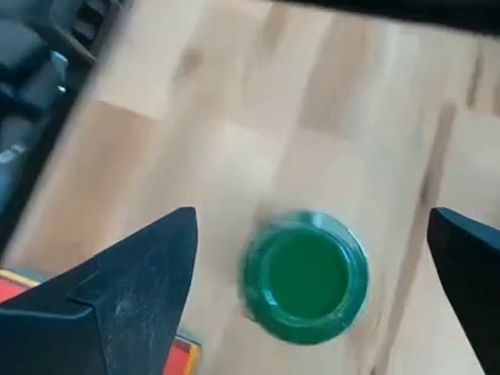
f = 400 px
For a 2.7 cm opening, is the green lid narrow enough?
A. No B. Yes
A
